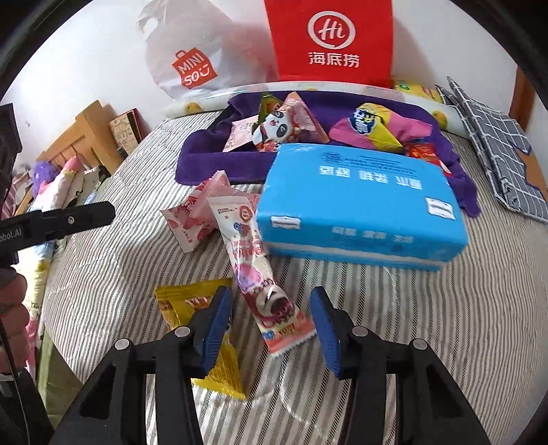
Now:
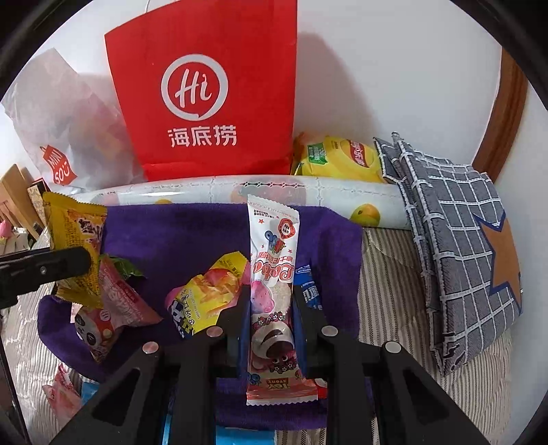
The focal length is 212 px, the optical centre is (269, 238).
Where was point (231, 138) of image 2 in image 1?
[355, 62]
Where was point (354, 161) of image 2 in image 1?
[426, 94]
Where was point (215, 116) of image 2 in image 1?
[346, 48]
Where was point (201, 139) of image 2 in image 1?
[334, 61]
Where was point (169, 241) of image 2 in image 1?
[317, 113]
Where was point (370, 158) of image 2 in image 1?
[435, 95]
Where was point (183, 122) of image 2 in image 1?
[322, 48]
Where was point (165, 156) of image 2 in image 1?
[302, 70]
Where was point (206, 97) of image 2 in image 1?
[340, 36]
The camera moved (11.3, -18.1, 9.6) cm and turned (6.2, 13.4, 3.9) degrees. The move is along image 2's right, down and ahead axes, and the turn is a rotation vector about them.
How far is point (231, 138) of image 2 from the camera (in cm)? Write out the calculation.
Match in image 1: (355, 62)
Lens distortion: too large to triangulate
Depth by eye ≈ 22.9 cm
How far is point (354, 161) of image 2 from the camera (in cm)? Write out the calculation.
Match in image 1: (426, 94)
Lens distortion: too large to triangulate
Depth by eye ≈ 28.2 cm
